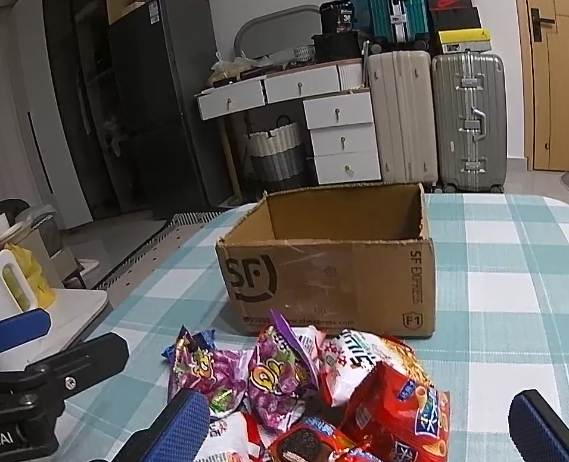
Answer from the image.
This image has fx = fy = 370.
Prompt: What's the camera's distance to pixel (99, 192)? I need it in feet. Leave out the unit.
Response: 9.1

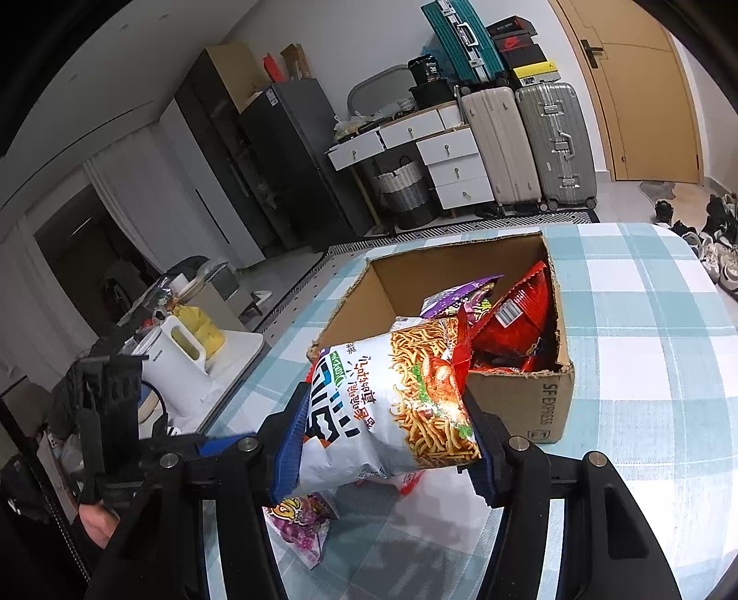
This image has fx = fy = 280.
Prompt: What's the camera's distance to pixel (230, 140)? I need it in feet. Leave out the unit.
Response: 6.4

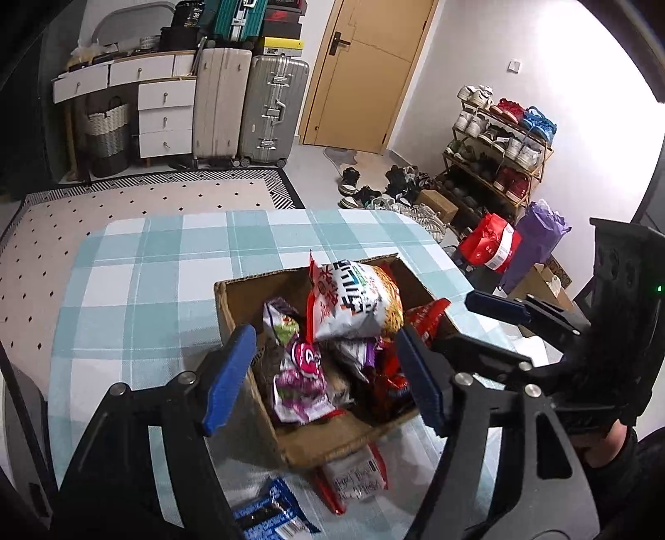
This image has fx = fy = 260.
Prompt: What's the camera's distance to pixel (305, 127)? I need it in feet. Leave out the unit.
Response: 6.6

